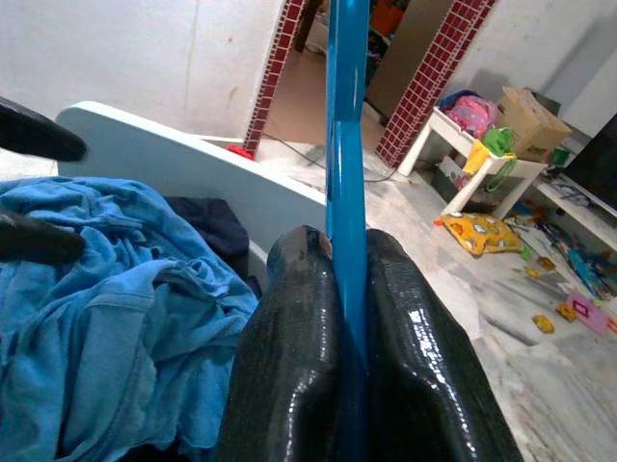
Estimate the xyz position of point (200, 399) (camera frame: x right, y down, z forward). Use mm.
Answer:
(-70, 110, 252)

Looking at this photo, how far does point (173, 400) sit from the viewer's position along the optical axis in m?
0.241

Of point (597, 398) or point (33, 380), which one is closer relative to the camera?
point (33, 380)

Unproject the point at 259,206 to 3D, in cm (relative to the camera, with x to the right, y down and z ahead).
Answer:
(-5.9, -2.8, 47.6)

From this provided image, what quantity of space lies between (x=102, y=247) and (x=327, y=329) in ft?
0.895

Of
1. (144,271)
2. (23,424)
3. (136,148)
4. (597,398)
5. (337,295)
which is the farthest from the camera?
(597,398)

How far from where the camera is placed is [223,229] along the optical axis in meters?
0.438

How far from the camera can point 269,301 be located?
68mm

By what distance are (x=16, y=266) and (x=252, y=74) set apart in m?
1.335

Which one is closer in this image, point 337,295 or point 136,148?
point 337,295

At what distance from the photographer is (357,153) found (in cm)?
9.0

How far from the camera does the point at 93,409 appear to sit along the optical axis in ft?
0.708

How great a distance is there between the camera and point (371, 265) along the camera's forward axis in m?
0.076

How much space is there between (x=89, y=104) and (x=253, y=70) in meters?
1.076

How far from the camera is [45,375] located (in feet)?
0.702

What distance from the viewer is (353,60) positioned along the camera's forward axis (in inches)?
3.46

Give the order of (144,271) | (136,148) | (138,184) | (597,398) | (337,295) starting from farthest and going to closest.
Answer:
1. (597,398)
2. (136,148)
3. (138,184)
4. (144,271)
5. (337,295)

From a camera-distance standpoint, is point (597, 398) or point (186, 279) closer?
point (186, 279)

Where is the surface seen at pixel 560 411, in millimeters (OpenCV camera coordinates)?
(782, 564, 1215)

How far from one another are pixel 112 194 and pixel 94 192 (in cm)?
1.4

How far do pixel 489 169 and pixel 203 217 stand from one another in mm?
1576

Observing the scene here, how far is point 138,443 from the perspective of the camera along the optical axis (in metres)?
0.229

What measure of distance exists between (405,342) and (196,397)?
0.230 meters
